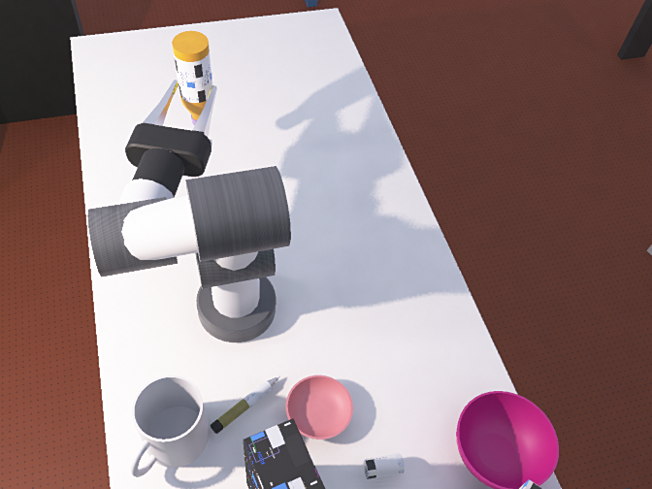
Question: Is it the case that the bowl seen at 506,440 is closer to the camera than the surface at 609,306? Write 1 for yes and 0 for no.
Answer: 1

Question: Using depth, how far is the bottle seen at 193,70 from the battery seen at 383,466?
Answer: 24.7 in.

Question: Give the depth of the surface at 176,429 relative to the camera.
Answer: 35.8 in.

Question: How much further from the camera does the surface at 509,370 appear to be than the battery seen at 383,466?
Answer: 36.4 in.

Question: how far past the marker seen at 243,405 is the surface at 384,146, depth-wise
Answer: 13.2 in.

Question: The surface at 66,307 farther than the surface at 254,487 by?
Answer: 40.4 in.

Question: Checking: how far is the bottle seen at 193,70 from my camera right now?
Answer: 39.1 in.

